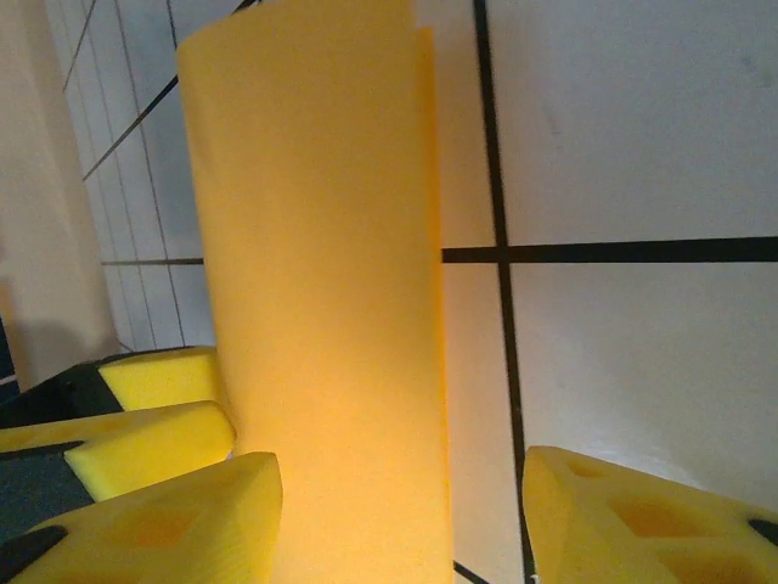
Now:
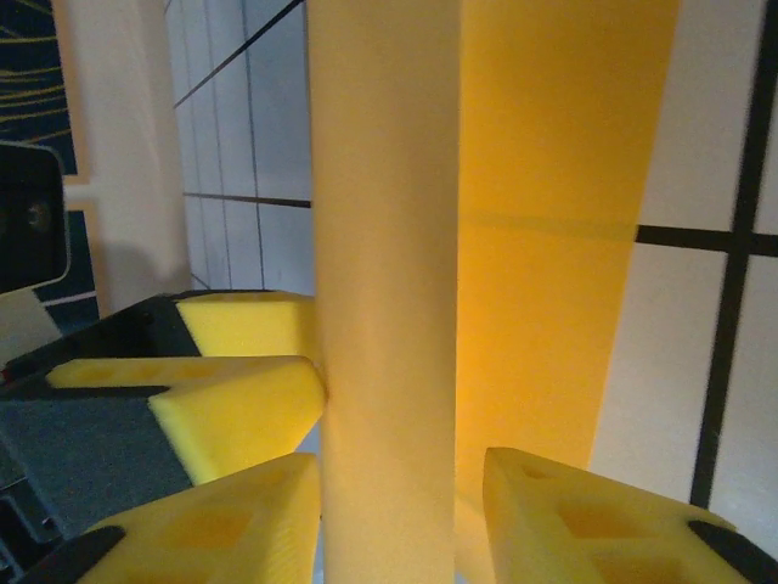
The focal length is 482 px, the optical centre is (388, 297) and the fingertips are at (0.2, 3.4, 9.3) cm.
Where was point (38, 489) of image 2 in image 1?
out of view
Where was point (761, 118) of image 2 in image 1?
[494, 155]
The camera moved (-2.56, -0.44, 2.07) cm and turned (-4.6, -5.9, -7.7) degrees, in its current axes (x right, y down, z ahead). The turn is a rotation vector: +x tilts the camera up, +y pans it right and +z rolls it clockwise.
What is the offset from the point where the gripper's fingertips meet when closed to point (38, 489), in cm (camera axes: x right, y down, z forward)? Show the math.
In image 1: out of view, so can't triangulate
Depth ≈ 10.4 cm
Right of the camera ≈ -7.7 cm
Down from the camera ≈ 4.2 cm
Offset = (right, down, depth) - fingertips = (-7.7, 4.2, 10.4) - (0.2, 3.4, 9.3) = (-7.9, 0.8, 1.1) cm
Between the fingers? no
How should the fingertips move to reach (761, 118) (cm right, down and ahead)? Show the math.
In image 1: (494, 155)
Lens distortion: small
With the camera's turn undone = (494, 155) rotated by (4.6, 5.9, 7.7) degrees = (573, 127)
Disparity in x = 573 - 761 = -188 px
Pixels from centre = 573 - 388 = 185 px
Depth = (focal length × move right - pixels from centre × move ahead) / disparity = (482 × (-2.56) - 185 × 2.07) / (-188) = (-1233.92 - 382.95) / (-188) = -1616.87 / (-188) = 8.6 cm
Right of the camera = (x - centre x) × depth / focal length = (761 - 388) × 8.6 / 482 = 6.7 cm
Down from the camera = (y - centre y) × depth / focal length = (118 - 297) × 8.6 / 482 = -3.2 cm
Offset = (right, down, depth) - fingertips = (6.7, -3.2, 8.6) - (0.2, 3.4, 9.3) = (6.5, -6.6, -0.7) cm
Between the fingers? no
